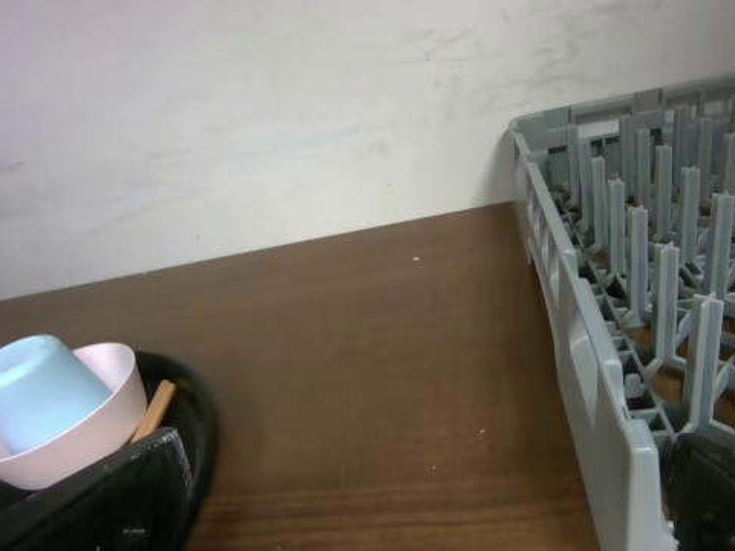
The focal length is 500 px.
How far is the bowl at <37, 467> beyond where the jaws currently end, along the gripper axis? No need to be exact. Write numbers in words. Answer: Sixteen centimetres.
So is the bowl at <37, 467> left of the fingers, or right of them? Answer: Left.
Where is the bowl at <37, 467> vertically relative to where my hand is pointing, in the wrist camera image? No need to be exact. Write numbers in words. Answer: Down by seventeen centimetres.
